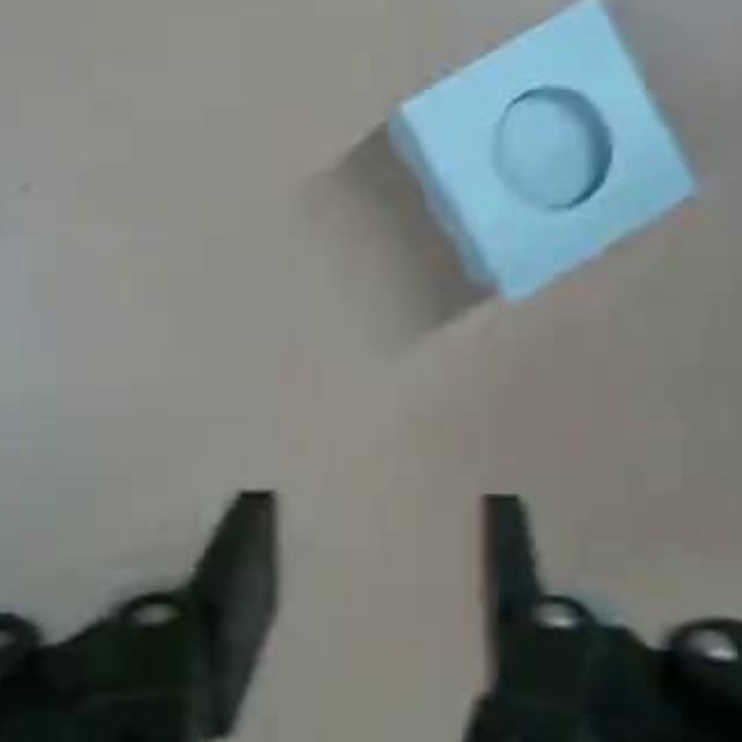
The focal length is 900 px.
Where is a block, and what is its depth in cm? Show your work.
Location: (540, 150)
Edge pixels: (487, 56), (599, 251)
Size in the image = √((599 − 487)² + (251 − 56)²) = 225 px
Actual size ≈ 8.8 cm
Depth = focal length × actual size / size in the image = 900 × 8.8 / 225 = 35.2 cm
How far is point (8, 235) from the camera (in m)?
0.407
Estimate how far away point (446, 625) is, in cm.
44.3
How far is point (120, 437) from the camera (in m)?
0.420
